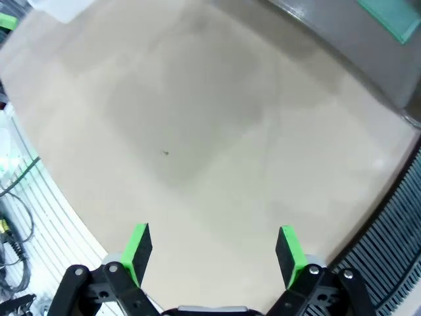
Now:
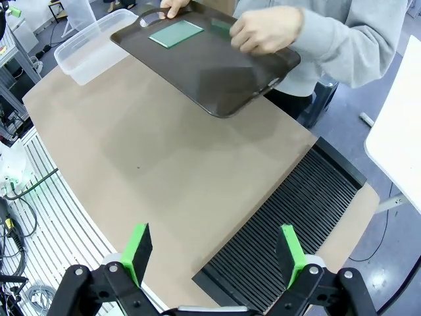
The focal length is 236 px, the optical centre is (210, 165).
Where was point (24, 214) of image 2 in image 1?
[18, 212]
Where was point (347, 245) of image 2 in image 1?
out of view
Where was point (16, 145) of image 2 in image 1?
[0, 119]
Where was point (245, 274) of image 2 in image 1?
out of view
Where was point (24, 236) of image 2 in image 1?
[23, 241]
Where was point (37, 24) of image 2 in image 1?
out of view
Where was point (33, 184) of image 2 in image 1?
[22, 170]
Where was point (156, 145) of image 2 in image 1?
[193, 109]
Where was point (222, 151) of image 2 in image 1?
[312, 119]
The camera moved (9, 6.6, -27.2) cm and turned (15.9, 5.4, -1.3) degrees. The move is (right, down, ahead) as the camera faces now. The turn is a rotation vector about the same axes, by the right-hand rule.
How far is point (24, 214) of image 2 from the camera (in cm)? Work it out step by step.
In image 1: (18, 212)
Lens distortion: too large to triangulate
Estimated depth ≈ 68.1 cm
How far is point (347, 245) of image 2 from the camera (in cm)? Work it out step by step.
In image 1: out of view, so can't triangulate
Estimated depth ≈ 52.3 cm
